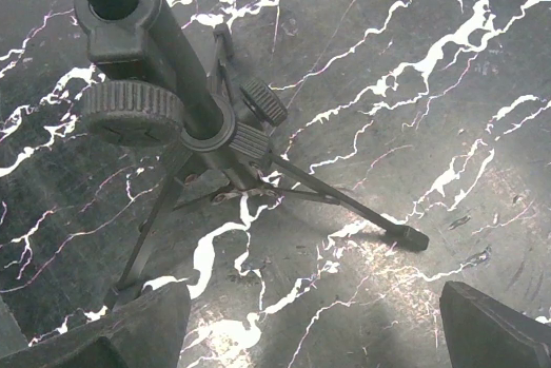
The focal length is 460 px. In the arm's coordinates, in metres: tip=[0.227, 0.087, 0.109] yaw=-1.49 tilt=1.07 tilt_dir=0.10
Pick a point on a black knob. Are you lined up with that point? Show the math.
Black knob: at (131, 111)
Spot straight below the gripper: (320, 304)
Gap right in the picture ≈ -0.036 m
Gap up in the picture ≈ 0.033 m
Picture right, in the arm's axes = (cos(yaw), sin(yaw)) = (cos(-1.49), sin(-1.49)) = (0.081, -0.997)
Picture up, in the arm's axes = (-sin(yaw), cos(yaw)) = (0.997, 0.081)
Move = gap right × picture right + gap up × picture up = -0.036 × (0.081, -0.997) + 0.033 × (0.997, 0.081) = (0.030, 0.039) m
Goal = tip + move = (0.227, 0.087) + (0.030, 0.039) = (0.257, 0.126) m
Distance to move = √(0.030² + 0.039²) = 0.049 m
Lined up (within 0.02 m)? 0.049 ≥ 0.02, so no
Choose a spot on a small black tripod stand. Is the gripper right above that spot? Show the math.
Small black tripod stand: at (175, 107)
Spot straight below the gripper: (320, 304)
Gap right in the picture ≈ -0.030 m
Gap up in the picture ≈ 0.038 m
Picture right, in the arm's axes = (cos(yaw), sin(yaw)) = (cos(-1.49), sin(-1.49)) = (0.081, -0.997)
Picture up, in the arm's axes = (-sin(yaw), cos(yaw)) = (0.997, 0.081)
Move = gap right × picture right + gap up × picture up = -0.030 × (0.081, -0.997) + 0.038 × (0.997, 0.081) = (0.035, 0.033) m
Goal = tip + move = (0.227, 0.087) + (0.035, 0.033) = (0.262, 0.120) m
Distance to move = √(0.035² + 0.033²) = 0.048 m
Lined up (within 0.02 m)? 0.048 ≥ 0.02, so no
